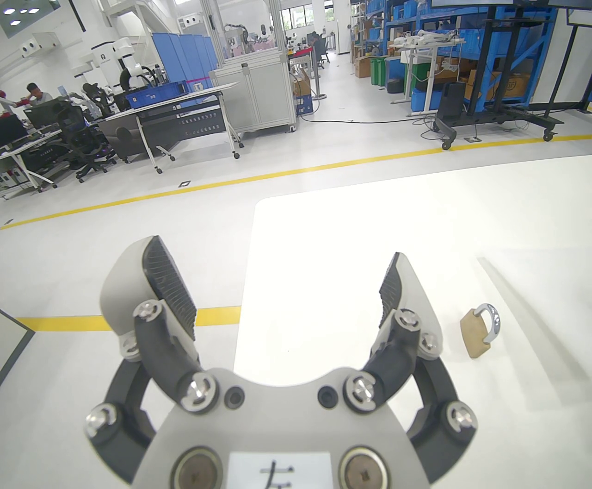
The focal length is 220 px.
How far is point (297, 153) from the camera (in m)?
2.400
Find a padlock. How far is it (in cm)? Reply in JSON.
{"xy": [478, 330], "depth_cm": 22.4}
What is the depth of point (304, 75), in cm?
331.9
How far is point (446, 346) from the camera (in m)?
0.248
